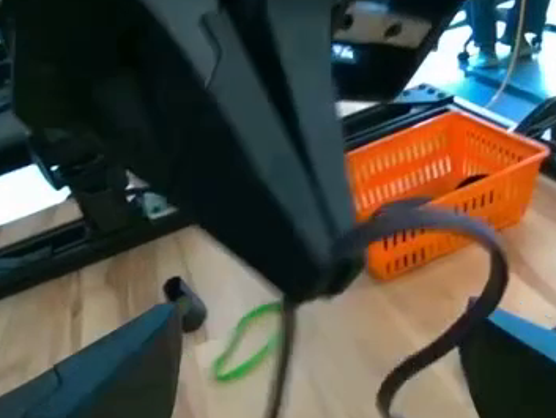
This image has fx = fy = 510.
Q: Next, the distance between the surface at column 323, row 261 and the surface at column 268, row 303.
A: about 31.3 cm
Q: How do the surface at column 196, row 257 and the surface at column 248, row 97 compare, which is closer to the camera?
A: the surface at column 248, row 97
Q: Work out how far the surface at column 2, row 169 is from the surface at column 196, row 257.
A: about 47.9 cm
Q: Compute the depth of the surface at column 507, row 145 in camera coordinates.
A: about 38.9 cm
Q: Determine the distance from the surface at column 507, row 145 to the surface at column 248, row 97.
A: about 35.2 cm
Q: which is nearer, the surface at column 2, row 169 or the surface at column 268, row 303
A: the surface at column 268, row 303
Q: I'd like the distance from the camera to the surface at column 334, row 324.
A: about 34.9 cm
